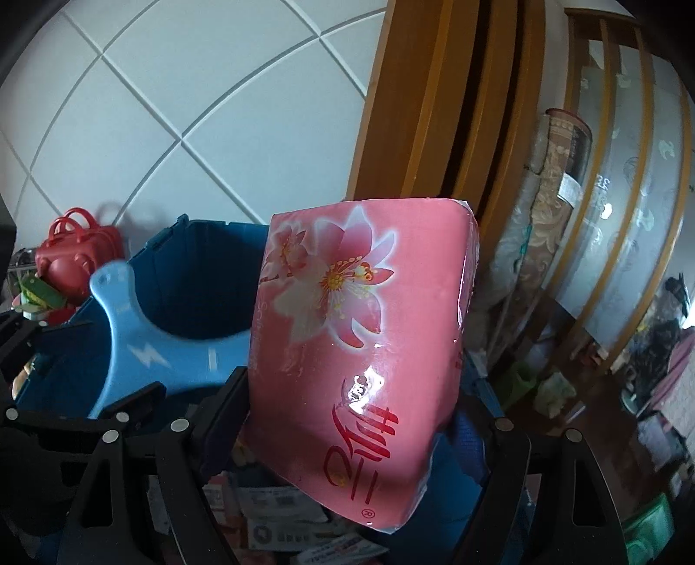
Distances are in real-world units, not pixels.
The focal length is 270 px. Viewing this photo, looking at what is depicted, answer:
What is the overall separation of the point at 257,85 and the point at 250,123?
0.332ft

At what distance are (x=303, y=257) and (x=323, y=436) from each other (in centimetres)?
6.4

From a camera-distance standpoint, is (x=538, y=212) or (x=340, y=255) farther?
(x=538, y=212)

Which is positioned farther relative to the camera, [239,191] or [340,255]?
[239,191]

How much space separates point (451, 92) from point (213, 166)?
0.59m

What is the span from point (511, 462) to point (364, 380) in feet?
0.17

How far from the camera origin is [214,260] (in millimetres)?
449

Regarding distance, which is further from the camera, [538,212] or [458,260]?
[538,212]

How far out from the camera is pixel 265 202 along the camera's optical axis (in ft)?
2.10

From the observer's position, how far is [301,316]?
0.306 ft

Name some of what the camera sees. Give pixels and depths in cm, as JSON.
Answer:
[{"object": "pink tissue pack", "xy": [361, 348], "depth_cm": 8.0}]

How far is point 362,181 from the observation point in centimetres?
57.2

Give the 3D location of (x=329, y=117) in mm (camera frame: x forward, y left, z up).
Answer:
(555, 31, 440)

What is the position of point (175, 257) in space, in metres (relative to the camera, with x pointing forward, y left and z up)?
(0.364, 0.265, 0.062)

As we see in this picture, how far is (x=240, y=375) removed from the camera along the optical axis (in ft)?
0.34

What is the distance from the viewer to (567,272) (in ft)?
2.80

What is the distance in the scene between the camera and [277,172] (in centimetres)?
60.5

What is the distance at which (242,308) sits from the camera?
0.50 m
